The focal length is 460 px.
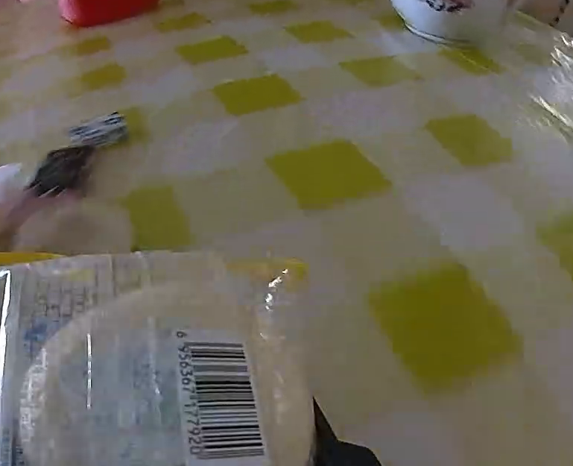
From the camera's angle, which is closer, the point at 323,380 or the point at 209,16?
the point at 323,380

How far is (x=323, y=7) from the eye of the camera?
507 mm

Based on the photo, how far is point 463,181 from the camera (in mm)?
254

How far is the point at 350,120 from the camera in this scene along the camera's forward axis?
0.300 metres

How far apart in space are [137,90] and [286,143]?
0.487ft

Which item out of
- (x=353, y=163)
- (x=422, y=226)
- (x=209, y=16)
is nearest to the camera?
(x=422, y=226)

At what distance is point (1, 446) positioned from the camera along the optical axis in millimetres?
66

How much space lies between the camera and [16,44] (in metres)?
0.503

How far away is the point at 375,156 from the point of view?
10.55 inches

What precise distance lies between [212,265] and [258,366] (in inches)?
1.24

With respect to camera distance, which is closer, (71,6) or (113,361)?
(113,361)

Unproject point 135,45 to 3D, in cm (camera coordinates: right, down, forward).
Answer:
(-14.4, -19.7, 42.9)

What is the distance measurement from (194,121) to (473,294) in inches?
8.13

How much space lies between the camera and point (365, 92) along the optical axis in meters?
0.333

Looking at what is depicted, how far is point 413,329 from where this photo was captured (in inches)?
7.07

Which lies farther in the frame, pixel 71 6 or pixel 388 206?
pixel 71 6

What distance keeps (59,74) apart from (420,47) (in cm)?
35.1

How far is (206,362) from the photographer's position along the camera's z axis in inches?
3.45

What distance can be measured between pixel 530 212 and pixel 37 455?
257mm

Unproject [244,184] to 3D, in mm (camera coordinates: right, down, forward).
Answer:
(-22, -26, 247)

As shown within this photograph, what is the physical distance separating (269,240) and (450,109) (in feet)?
0.637

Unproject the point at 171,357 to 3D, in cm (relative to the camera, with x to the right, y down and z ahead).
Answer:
(-2.2, 2.5, 8.6)

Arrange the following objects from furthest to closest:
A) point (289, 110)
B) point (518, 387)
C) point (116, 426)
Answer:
point (289, 110) > point (518, 387) > point (116, 426)
